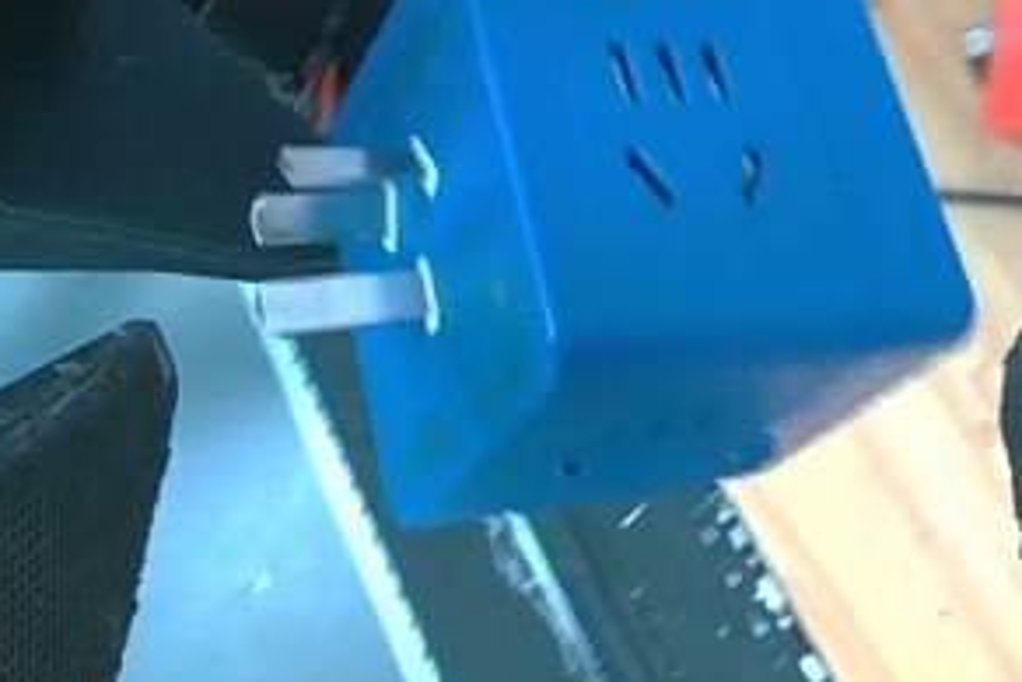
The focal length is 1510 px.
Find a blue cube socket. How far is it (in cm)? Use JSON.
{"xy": [621, 194], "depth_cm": 16.6}
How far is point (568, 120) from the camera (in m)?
0.168
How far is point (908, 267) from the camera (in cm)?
17.4
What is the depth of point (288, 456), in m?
0.531
